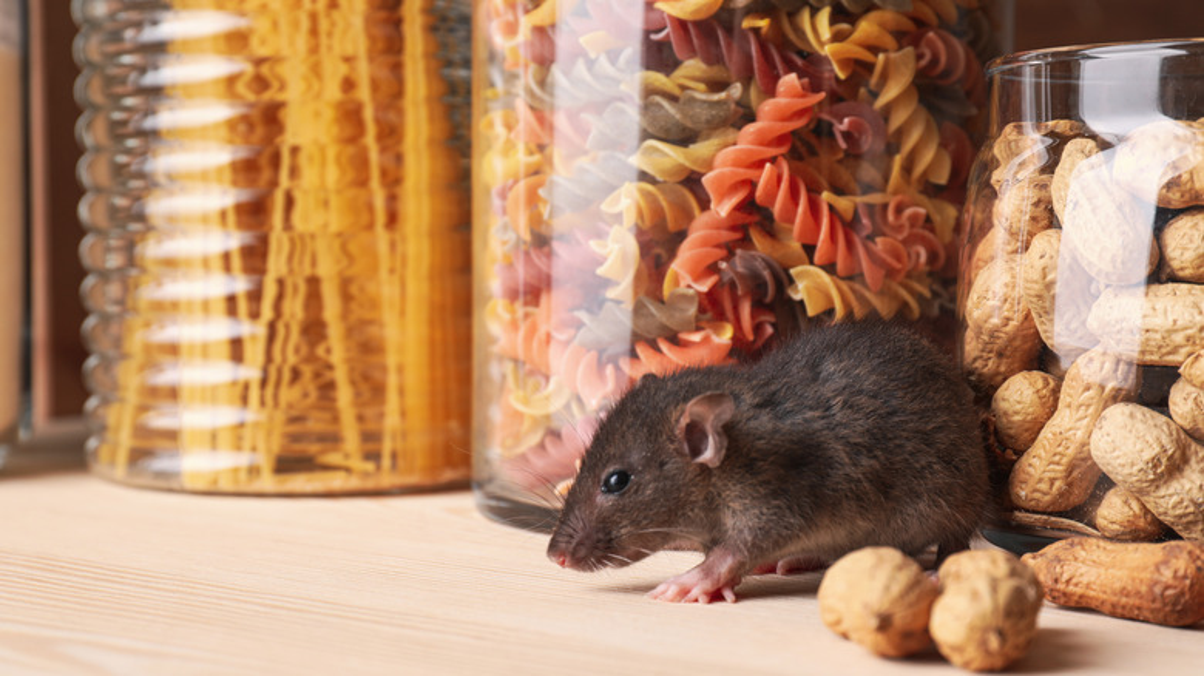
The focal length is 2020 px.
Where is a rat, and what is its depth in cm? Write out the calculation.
Position in the image: (783, 463)
Edges: (561, 510), (980, 417)
Size in pixels = sqrt((980 - 561)^2 + (510 - 417)^2) = 429 px
Real size ≈ 9.5 cm
Depth = focal length * real size / size in pixels = 2020 * 9.5 / 429 = 44.7 cm
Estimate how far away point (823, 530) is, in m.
0.441
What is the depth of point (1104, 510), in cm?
43.5
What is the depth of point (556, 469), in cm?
50.9
